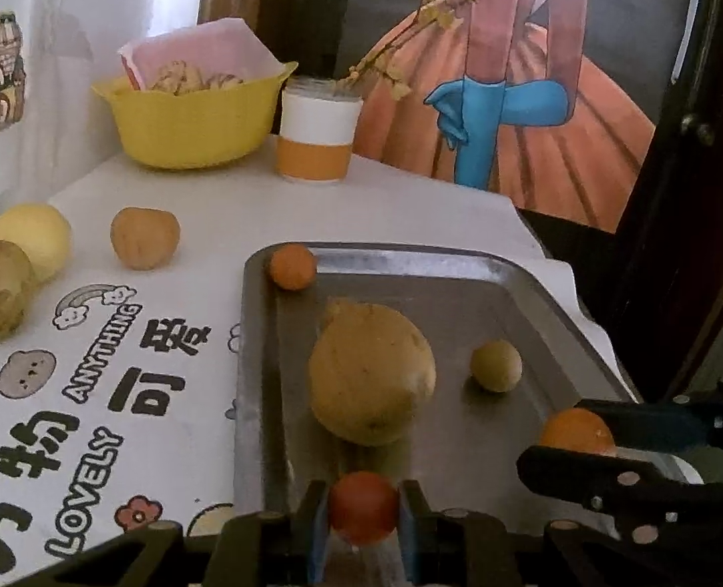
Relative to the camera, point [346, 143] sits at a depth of 50 centimeters.
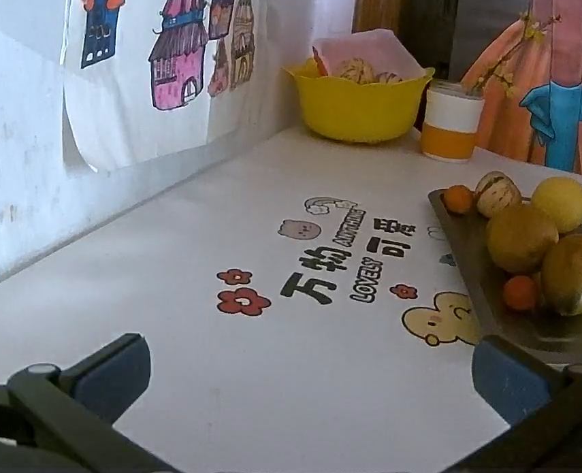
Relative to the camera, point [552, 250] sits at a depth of 30 centimeters.
